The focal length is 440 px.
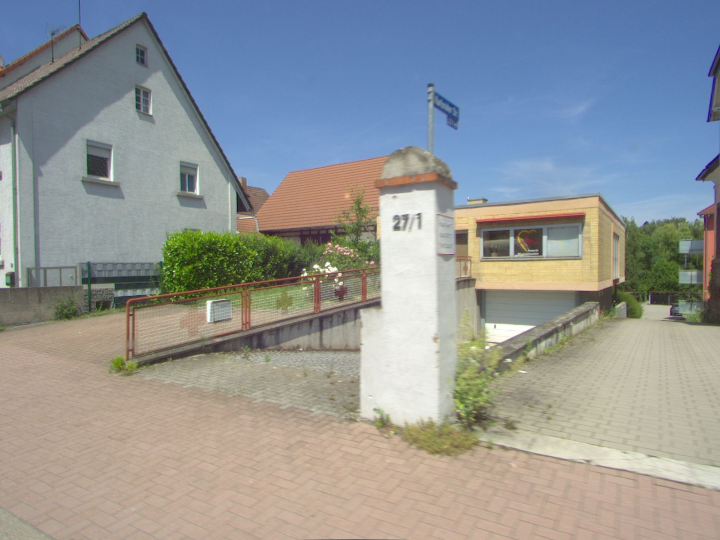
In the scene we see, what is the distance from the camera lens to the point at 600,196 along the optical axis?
16006mm

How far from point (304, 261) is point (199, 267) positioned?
19.2ft

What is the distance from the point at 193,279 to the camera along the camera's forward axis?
1399cm

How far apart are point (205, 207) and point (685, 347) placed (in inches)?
719

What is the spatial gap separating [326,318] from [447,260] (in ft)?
21.1

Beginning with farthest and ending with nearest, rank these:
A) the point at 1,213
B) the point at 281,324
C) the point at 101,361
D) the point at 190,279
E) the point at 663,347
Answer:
the point at 1,213, the point at 190,279, the point at 663,347, the point at 281,324, the point at 101,361

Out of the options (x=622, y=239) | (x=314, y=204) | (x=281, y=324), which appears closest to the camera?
(x=281, y=324)

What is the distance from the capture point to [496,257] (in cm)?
1804

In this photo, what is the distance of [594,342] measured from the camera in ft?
34.2

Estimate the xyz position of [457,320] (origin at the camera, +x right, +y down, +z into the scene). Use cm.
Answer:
(92, 46, 420)

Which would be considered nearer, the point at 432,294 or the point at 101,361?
the point at 432,294

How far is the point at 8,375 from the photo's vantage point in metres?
6.22

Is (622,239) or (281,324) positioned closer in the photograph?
(281,324)

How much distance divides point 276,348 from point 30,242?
1117 centimetres

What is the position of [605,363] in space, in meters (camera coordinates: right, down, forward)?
(4.16, 1.53, 7.55)

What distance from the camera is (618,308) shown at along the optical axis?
23683mm

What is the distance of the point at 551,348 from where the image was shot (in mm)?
8563

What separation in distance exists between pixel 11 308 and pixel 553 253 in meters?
17.2

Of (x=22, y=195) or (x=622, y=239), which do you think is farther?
(x=622, y=239)

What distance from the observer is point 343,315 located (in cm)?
1067

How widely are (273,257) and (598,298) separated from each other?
44.4 feet

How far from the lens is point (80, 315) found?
12.2 metres

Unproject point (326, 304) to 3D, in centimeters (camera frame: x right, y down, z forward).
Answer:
(-96, 95, 1259)
